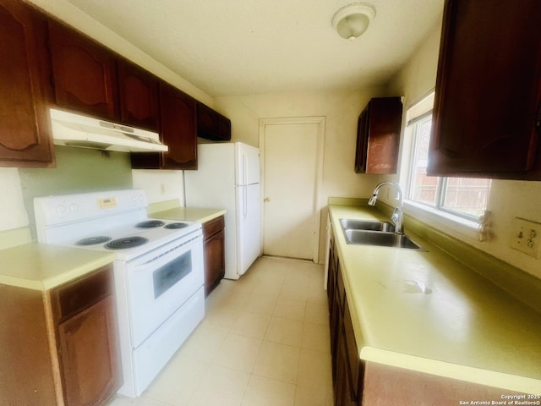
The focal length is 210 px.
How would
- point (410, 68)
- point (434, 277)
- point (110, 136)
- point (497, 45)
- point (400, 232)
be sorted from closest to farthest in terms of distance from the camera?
1. point (497, 45)
2. point (434, 277)
3. point (110, 136)
4. point (400, 232)
5. point (410, 68)

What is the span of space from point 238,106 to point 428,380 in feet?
10.9

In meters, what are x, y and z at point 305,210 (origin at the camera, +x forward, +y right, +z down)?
(3.17, 0.53, 0.11)

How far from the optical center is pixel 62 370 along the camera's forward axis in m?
0.98

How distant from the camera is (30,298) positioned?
3.03ft

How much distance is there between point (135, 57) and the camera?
1.90m

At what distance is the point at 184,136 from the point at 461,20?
2108 mm

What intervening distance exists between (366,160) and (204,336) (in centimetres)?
225

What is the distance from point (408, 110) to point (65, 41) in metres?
2.51

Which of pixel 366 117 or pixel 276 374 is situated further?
pixel 366 117

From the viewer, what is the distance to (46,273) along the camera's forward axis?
3.04 ft

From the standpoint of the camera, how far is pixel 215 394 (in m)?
1.33

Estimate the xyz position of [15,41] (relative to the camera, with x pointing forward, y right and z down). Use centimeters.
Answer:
(96, -116, -73)

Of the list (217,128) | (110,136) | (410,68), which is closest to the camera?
(110,136)

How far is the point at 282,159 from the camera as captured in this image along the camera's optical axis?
3.14 meters

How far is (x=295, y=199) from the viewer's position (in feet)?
10.4

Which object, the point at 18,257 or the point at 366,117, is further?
the point at 366,117

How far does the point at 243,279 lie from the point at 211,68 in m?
2.49

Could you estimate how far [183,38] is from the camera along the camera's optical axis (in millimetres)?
1750

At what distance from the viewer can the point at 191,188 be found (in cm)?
265

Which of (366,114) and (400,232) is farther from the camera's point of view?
(366,114)

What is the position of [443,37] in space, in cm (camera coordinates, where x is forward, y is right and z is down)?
(85, 69, -66)

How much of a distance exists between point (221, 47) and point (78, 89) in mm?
1183
